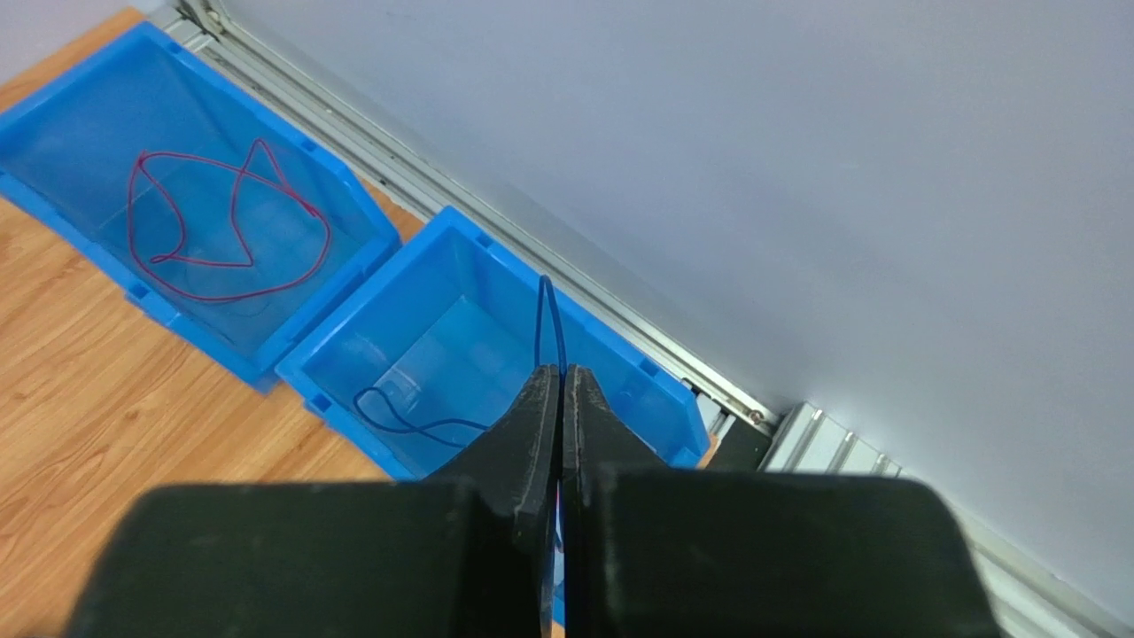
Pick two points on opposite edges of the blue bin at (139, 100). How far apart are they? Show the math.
Actual size: about 15.1 cm
Edge pixels: (116, 282), (261, 105)
Size in the image = sqrt((261 - 116)^2 + (282 - 105)^2) = 229 px
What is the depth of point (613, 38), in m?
0.299
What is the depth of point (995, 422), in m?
0.340
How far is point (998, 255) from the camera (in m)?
0.253
